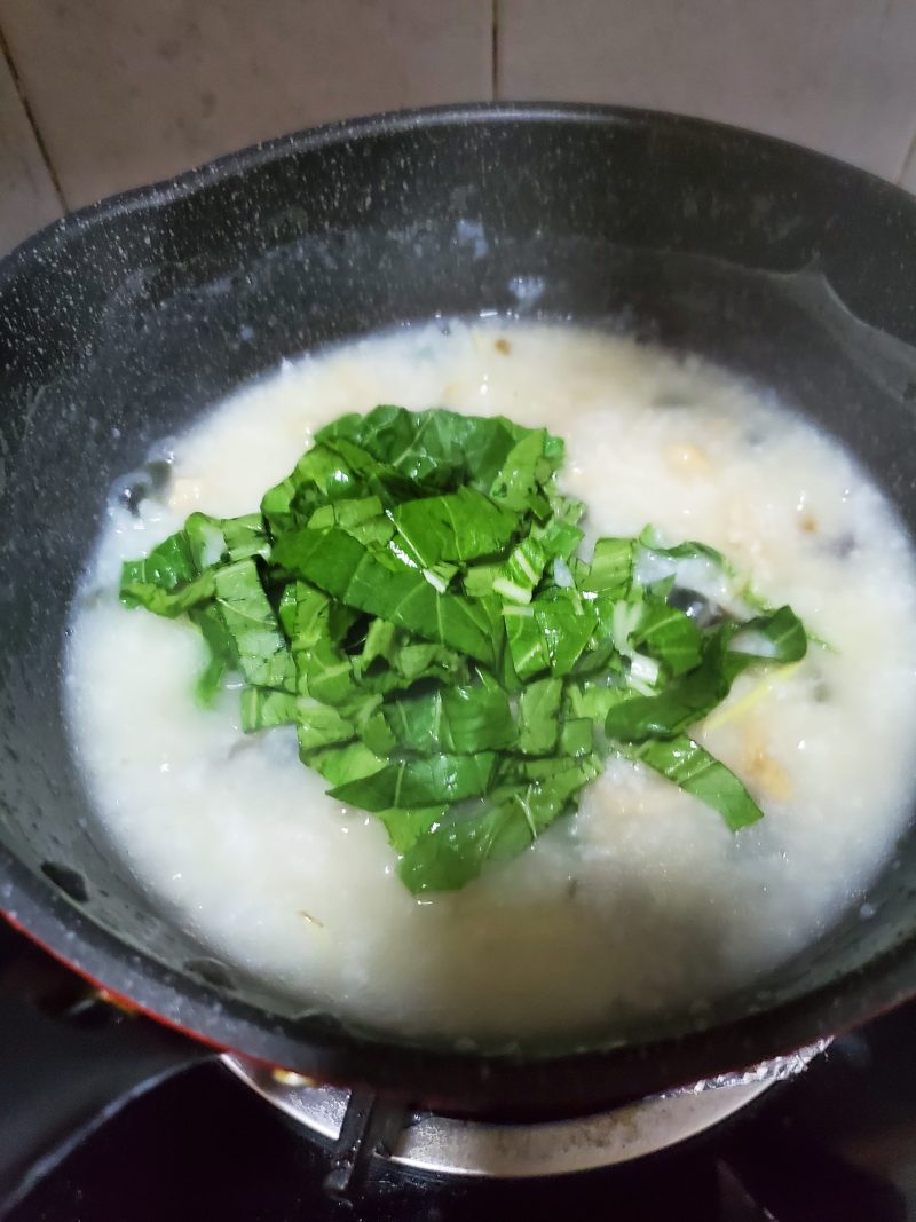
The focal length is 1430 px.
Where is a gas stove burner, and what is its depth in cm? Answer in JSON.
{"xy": [526, 1142], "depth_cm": 33.9}
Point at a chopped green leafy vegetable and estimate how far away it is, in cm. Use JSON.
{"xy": [458, 636], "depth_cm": 35.4}
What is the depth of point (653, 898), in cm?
35.4
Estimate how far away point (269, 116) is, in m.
0.45
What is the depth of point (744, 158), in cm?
40.1
